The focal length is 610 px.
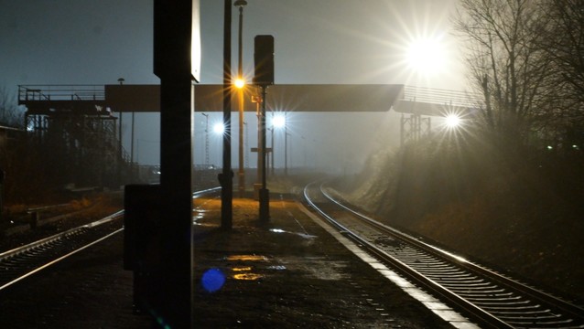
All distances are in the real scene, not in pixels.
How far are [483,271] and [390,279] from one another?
1892 mm

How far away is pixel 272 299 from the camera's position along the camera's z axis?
9.21 metres

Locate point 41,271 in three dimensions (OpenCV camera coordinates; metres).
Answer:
(-4.59, 1.97, 11.12)

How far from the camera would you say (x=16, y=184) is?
108ft

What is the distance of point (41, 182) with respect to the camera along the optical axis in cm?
3581

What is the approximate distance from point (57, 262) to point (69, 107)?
39.0 m

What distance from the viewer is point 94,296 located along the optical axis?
909 cm

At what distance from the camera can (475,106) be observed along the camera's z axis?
88.9 ft

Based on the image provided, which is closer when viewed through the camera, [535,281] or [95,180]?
[535,281]

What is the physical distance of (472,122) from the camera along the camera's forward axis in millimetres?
28875

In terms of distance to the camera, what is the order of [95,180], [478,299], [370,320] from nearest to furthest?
1. [370,320]
2. [478,299]
3. [95,180]

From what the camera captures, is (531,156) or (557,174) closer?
(557,174)

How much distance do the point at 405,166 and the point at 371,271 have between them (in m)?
28.6

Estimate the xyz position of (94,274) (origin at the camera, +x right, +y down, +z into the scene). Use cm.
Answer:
(-357, 200, 1099)

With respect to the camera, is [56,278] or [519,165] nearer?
[56,278]

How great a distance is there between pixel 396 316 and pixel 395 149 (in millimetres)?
46300

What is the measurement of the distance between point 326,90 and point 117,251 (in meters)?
34.3

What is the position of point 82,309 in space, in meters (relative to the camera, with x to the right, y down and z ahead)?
(-2.84, 1.97, 8.24)

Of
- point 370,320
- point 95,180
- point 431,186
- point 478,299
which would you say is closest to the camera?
point 370,320

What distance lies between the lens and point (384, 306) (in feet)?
29.1

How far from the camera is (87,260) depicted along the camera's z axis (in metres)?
12.6

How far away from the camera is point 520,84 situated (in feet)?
76.3

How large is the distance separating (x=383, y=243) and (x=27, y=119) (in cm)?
3773
